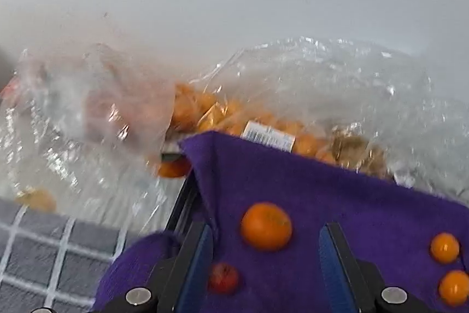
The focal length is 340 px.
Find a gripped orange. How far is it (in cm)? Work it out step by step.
Pixel: (266, 226)
Opposite edges: (244, 214), (289, 240)
Apparent size = √((289 - 244)² + (240 - 214)²) = 52 px
Real size ≈ 4.2 cm
Depth = focal length × real size / apparent size = 340 × 4.2 / 52 = 27.5 cm
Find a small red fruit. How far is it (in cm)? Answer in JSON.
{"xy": [223, 281], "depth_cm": 21.5}
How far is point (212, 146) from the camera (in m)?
0.325
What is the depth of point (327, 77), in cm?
41.2
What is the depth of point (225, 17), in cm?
41.0
